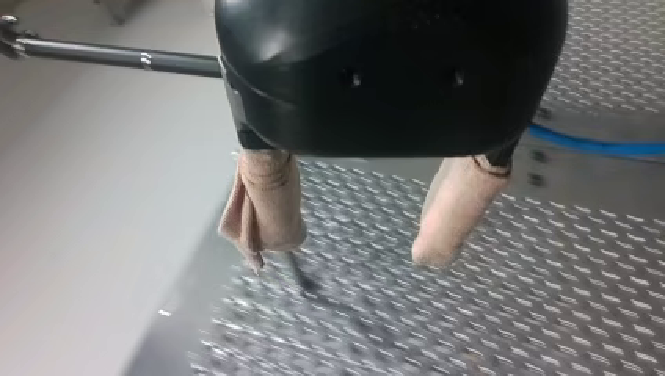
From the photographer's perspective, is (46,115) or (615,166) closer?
(615,166)

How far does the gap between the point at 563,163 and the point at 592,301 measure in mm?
141

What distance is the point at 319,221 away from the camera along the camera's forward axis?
1.448 feet

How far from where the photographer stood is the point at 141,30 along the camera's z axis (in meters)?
2.01

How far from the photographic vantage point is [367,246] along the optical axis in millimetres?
417

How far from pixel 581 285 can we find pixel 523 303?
1.84 inches

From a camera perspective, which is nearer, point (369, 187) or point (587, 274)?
point (587, 274)

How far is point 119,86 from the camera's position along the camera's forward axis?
5.303 feet

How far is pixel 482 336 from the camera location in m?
0.35

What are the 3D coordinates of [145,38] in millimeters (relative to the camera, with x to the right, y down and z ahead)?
(-792, -676, 1965)

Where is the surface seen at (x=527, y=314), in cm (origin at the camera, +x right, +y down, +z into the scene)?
(14.2, 8.3, 35.8)

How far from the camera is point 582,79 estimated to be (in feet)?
1.68

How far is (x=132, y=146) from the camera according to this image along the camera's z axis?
136.1 centimetres

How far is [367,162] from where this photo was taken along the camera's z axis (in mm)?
478

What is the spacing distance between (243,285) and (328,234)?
0.09 metres

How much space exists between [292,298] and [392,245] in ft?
0.32

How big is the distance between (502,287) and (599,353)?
0.255ft

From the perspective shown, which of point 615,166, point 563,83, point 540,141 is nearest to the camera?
point 615,166

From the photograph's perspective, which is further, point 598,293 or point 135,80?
point 135,80

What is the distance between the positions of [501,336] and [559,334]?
0.132 feet

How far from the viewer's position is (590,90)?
499 millimetres

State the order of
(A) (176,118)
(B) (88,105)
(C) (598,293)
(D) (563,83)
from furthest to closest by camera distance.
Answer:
(B) (88,105) > (A) (176,118) > (D) (563,83) > (C) (598,293)

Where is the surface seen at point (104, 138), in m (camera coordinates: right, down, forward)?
(-0.692, -0.190, 1.417)
